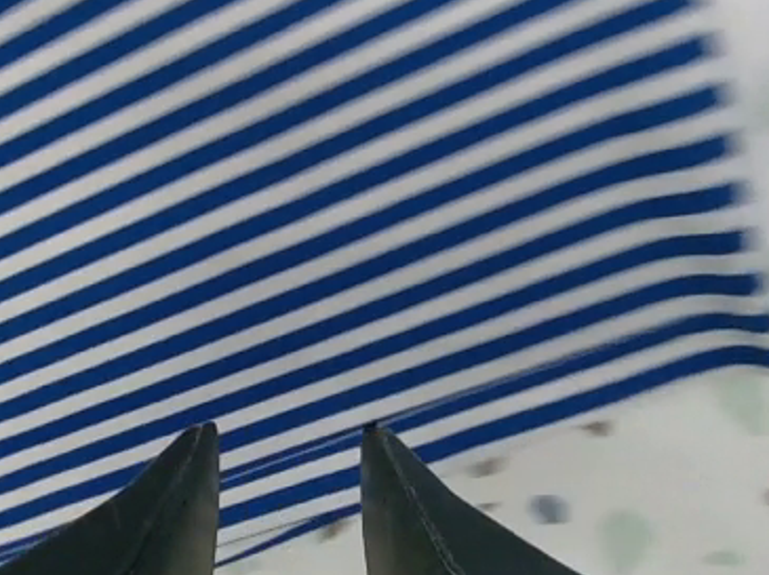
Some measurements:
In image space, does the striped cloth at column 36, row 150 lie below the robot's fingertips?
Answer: no
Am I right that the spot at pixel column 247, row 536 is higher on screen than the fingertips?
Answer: no
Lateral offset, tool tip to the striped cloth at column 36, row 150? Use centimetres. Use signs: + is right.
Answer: -6.1
